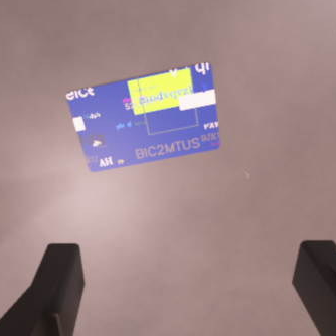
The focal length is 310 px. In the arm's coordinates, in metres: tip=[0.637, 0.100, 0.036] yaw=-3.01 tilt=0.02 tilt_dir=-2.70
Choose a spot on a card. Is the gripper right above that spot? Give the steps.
Card: pixel (147, 118)
Where the gripper would land: (162, 130)
Error right in the image ≈ -0.009 m
Error up in the image ≈ 0.008 m
Image right, in the arm's axes = (cos(yaw), sin(yaw)) = (cos(-3.01), sin(-3.01)) = (-0.991, -0.131)
Image up, in the arm's axes = (-sin(yaw), cos(yaw)) = (0.131, -0.991)
Move = error right * image right + error up * image up = -0.009 * (-0.991, -0.131) + 0.008 * (0.131, -0.991) = (0.010, -0.007) m
New position = tip + move = (0.637, 0.100) + (0.010, -0.007) = (0.647, 0.093) m
Distance to move = sqrt(0.010^2 + (-0.007)^2) = 0.012 m
Lined up (within 0.02 m)? 0.012 < 0.02, so yes
